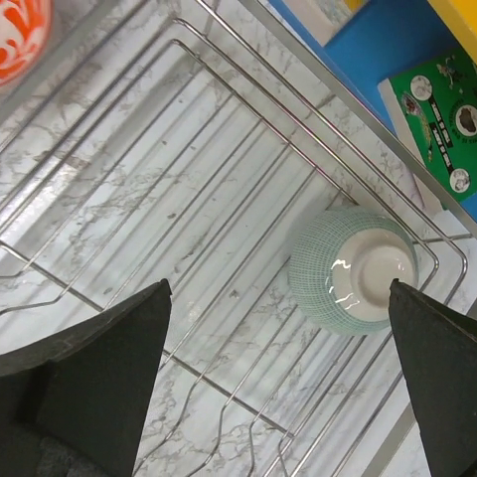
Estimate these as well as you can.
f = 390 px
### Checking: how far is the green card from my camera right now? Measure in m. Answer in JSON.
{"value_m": 0.356}

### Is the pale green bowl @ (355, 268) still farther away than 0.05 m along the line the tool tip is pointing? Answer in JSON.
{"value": true}

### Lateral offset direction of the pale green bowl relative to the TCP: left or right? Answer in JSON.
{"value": "right"}

